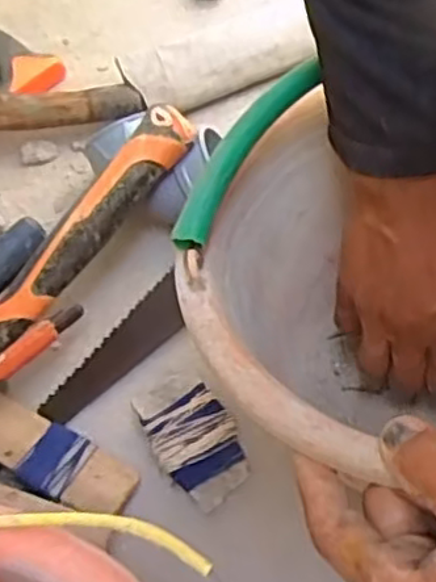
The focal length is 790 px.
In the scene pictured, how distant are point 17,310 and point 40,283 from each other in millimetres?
23

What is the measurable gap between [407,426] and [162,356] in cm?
27.5

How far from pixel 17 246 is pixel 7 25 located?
20.3cm

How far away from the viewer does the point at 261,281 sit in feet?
1.57

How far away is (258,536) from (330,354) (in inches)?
5.04

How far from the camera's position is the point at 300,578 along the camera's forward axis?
51.1 centimetres

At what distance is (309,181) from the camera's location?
1.566 ft

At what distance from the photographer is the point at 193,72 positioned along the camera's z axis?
605 mm

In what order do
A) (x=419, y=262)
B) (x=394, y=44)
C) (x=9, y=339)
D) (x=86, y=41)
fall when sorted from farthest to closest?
(x=86, y=41) > (x=9, y=339) > (x=419, y=262) > (x=394, y=44)

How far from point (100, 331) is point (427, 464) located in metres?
0.33

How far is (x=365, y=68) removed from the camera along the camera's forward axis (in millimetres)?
357

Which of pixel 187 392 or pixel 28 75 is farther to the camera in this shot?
pixel 28 75

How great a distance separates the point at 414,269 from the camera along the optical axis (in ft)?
1.40

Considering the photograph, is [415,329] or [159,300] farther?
[159,300]

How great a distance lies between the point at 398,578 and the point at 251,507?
24.4 cm

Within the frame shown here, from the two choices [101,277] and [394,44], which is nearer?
[394,44]

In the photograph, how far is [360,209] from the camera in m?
0.43

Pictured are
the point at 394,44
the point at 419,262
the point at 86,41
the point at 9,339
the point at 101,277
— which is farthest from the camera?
the point at 86,41

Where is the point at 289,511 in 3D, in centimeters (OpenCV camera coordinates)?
(4.8, 14.5, 52.2)

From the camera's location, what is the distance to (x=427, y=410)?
19.75 inches

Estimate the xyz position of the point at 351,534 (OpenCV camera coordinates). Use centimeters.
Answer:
(5.2, 9.4, 30.4)

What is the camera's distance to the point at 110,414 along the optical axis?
559 millimetres

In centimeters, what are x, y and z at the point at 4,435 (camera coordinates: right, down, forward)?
(-13.6, 9.3, 53.7)
